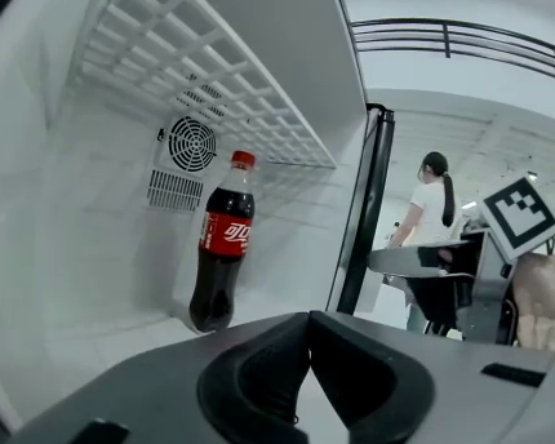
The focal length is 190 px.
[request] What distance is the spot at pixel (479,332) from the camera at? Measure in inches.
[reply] Around 3.8 in.
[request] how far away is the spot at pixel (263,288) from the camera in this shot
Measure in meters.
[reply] Around 0.401 m.
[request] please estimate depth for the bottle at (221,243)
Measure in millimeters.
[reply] Around 233 mm.
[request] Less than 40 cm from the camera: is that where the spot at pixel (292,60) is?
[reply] Yes.
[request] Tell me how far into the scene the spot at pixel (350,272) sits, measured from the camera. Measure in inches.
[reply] Around 13.3 in.
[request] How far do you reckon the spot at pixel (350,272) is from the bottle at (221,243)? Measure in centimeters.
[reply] Around 23.7 cm.
